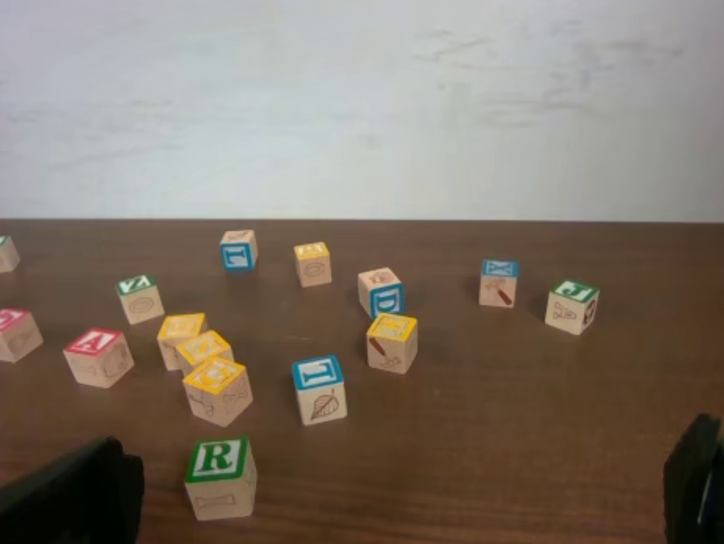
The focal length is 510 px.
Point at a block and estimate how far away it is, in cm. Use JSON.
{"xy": [222, 464], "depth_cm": 27.4}
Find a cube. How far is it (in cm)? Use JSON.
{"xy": [10, 337], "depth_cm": 40.4}
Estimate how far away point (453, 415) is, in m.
0.341
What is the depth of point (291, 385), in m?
0.373
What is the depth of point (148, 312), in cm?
46.1
